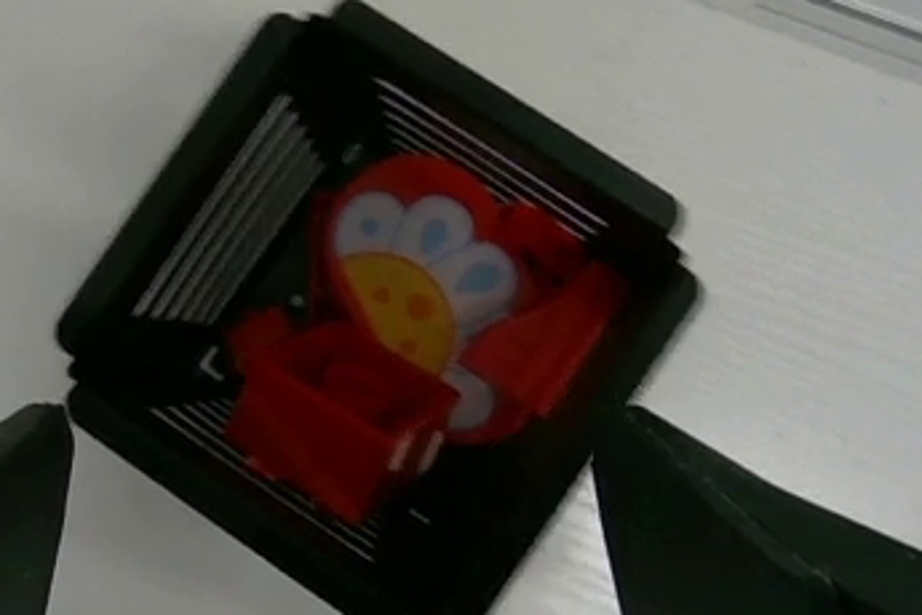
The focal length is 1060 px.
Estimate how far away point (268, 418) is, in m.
0.195
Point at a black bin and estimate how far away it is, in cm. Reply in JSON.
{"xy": [335, 94], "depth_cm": 21.2}
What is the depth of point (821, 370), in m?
0.270
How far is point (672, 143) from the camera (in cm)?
27.8
